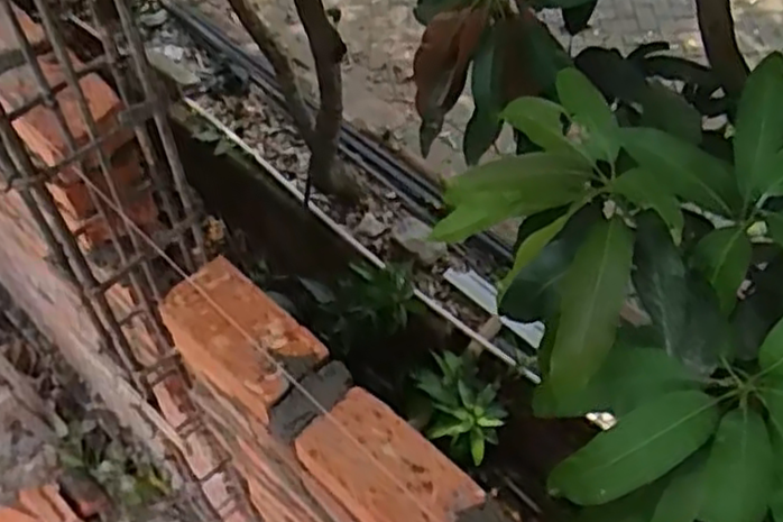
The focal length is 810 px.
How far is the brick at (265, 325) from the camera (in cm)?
77.9
